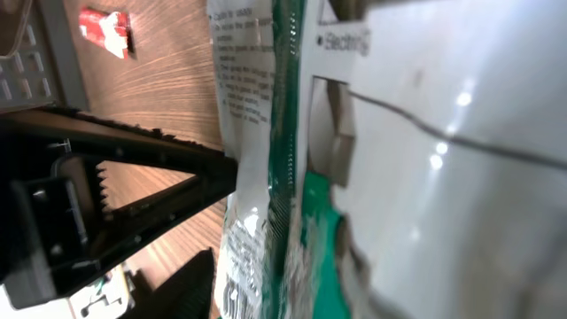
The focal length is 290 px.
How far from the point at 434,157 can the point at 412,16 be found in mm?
33

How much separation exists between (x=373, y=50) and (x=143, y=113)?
0.215 meters

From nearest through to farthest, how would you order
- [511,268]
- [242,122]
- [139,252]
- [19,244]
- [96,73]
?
[511,268]
[19,244]
[242,122]
[96,73]
[139,252]

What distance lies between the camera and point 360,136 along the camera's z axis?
82 millimetres

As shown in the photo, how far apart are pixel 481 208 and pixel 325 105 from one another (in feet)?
0.160

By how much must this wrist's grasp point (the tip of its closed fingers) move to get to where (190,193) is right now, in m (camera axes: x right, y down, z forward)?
(-0.038, -0.020, 0.028)

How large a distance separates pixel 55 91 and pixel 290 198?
1.595 feet

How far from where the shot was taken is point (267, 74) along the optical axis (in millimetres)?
104

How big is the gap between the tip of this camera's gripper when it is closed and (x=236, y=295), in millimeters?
65

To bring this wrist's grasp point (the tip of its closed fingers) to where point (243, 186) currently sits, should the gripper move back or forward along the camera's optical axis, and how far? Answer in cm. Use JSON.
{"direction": "forward", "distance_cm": 3.2}

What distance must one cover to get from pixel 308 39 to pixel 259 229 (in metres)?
0.077

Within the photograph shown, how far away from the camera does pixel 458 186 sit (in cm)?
6.4

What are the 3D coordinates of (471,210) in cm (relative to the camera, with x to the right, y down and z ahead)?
(4.3, 1.2, 6.3)

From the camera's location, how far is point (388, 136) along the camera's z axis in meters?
0.076

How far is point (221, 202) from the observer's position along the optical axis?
0.536 feet

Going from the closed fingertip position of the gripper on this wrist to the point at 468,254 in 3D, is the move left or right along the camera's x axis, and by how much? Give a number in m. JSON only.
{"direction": "right", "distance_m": 0.042}

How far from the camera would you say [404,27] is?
0.218 ft

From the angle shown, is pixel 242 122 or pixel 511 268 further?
pixel 242 122

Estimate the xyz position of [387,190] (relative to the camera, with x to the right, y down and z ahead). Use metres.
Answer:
(0.029, 0.008, 0.077)

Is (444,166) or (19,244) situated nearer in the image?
(444,166)

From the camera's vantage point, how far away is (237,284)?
0.470 feet

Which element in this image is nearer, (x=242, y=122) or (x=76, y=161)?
(x=76, y=161)

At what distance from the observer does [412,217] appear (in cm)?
7.2

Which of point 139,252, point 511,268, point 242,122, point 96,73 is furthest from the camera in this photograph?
point 139,252

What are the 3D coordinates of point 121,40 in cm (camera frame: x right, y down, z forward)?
(-12.0, -8.9, 21.4)

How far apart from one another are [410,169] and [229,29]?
0.291 ft

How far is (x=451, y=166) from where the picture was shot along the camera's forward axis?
2.55 inches
